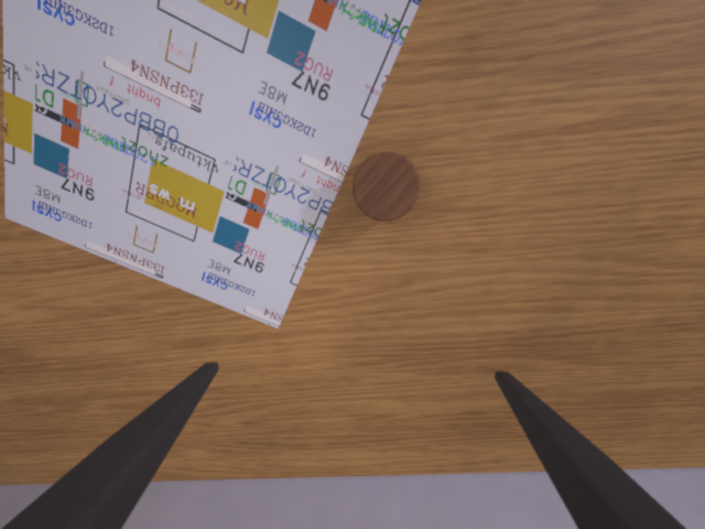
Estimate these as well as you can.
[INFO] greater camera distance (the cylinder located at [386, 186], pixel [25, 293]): Pixel [25, 293].
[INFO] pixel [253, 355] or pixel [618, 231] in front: Pixel [618, 231].
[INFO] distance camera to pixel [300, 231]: 19.5 cm.
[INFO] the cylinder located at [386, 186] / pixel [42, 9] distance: 21.5 cm.
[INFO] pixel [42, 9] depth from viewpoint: 15.4 cm.
